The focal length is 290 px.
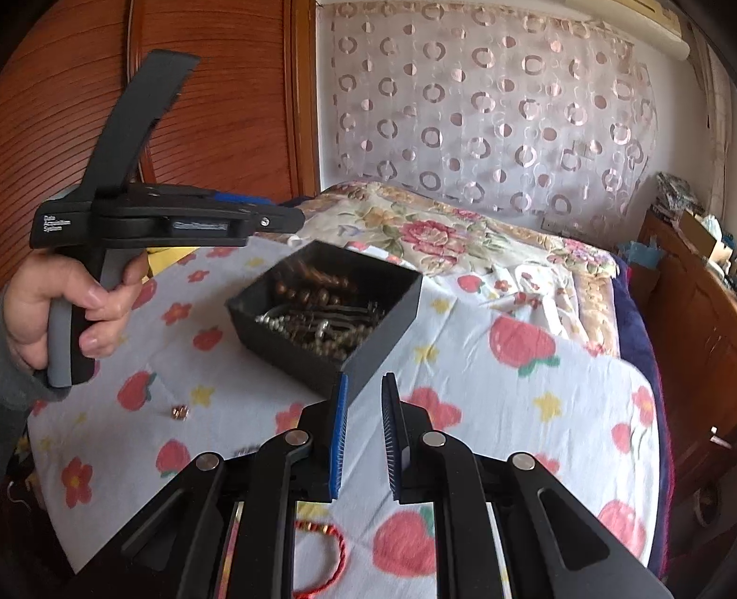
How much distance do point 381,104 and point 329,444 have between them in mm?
2187

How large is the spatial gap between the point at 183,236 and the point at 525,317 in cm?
59.4

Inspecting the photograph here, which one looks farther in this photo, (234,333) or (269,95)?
(269,95)

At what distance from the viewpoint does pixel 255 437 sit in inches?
7.59

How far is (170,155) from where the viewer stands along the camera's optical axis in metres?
0.676

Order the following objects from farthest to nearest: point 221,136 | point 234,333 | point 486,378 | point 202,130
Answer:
point 221,136, point 202,130, point 234,333, point 486,378

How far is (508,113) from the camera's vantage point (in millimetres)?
1400

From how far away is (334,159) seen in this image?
2.141m

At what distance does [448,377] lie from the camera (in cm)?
24.1

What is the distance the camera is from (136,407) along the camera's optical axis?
0.197 m

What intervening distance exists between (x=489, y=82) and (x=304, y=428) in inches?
80.34

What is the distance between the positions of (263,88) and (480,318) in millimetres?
1187

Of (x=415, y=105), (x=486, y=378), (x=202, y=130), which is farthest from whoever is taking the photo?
(x=415, y=105)

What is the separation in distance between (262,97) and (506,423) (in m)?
1.275

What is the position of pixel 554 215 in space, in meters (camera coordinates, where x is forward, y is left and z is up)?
(1.623, -1.263, 0.585)

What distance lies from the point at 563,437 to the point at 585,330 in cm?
64.8

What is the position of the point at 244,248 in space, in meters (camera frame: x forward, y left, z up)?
(0.426, 0.196, 0.082)

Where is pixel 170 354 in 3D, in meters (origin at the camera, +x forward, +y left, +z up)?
(0.253, 0.211, -0.057)

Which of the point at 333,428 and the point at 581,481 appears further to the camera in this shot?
the point at 581,481

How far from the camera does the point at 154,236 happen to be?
0.105 meters

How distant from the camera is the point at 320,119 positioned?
1.970 meters

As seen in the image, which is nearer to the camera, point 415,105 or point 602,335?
point 602,335

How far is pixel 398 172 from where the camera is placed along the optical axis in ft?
6.571
